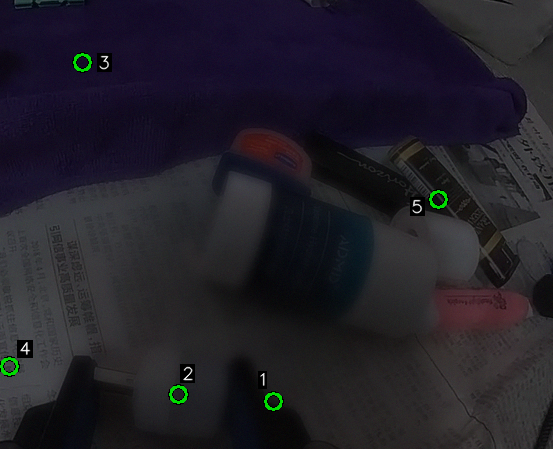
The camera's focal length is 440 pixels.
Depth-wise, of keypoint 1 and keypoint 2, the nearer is keypoint 2.
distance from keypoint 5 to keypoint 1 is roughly 11.5 centimeters
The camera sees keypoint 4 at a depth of 10.5 centimeters.
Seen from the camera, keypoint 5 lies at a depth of 18.9 centimeters.
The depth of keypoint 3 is 18.6 centimeters.
